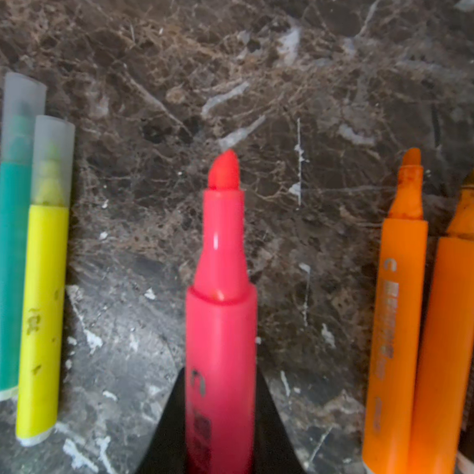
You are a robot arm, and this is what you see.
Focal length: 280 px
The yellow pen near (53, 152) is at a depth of 120 mm.
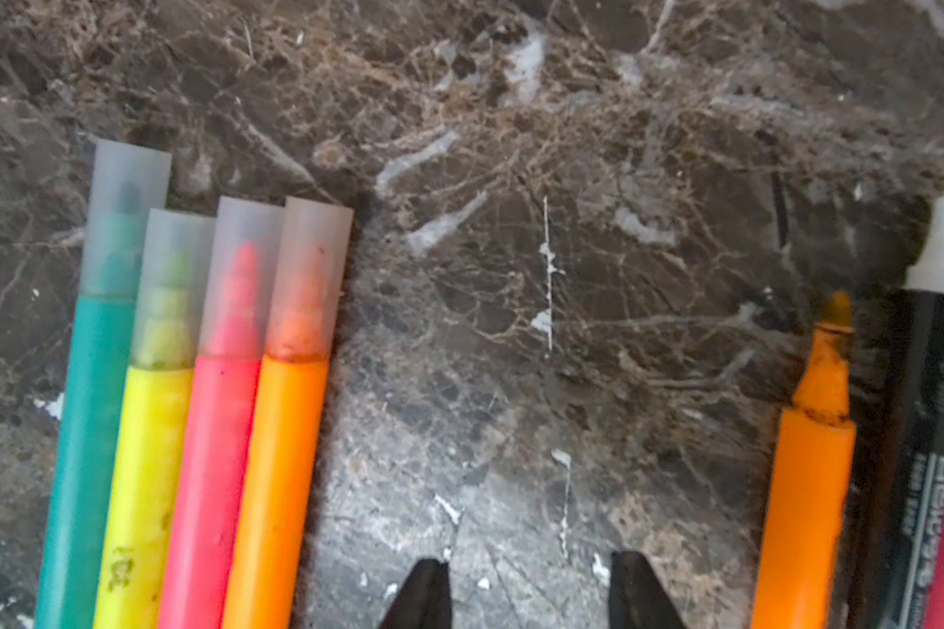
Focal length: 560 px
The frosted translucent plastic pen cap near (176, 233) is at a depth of 135 mm.
